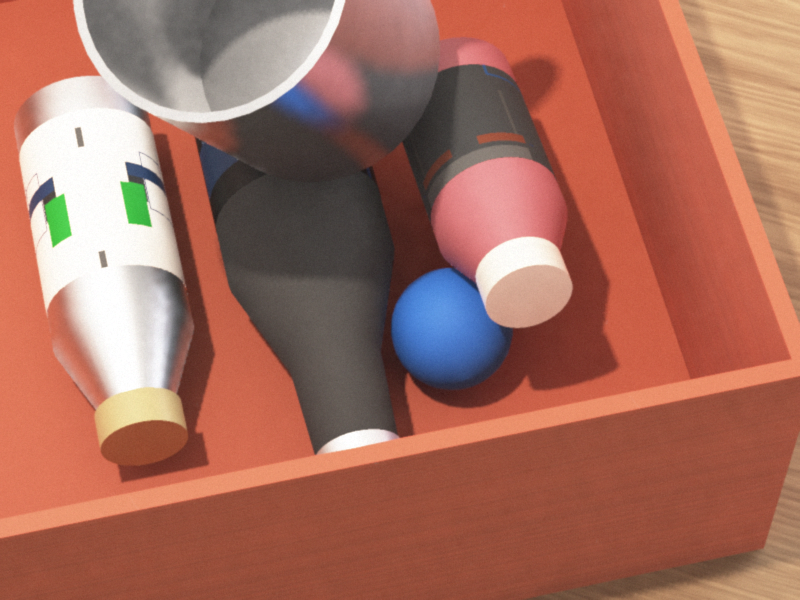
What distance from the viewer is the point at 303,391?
0.787m

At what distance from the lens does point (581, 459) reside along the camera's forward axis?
712mm

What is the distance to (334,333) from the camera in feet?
2.587

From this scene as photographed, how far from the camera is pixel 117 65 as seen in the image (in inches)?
28.59

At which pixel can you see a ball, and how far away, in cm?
[447, 332], 79.7 cm

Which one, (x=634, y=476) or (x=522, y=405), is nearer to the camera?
(x=634, y=476)

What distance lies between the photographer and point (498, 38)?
91.4 centimetres

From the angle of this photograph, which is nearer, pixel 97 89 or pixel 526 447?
pixel 526 447

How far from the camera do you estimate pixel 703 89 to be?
29.72 inches

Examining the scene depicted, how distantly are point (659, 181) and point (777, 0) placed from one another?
14.4 cm

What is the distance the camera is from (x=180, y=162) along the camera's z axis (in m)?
0.882

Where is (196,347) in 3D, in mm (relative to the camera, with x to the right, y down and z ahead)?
(-73, 17, 839)

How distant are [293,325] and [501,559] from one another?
4.24 inches

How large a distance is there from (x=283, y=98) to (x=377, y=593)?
0.557 feet

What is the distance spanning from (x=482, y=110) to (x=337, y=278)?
0.254ft

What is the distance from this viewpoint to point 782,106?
0.900 meters

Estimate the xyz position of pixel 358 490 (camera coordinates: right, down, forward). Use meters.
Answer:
(-0.012, 0.057, 0.695)
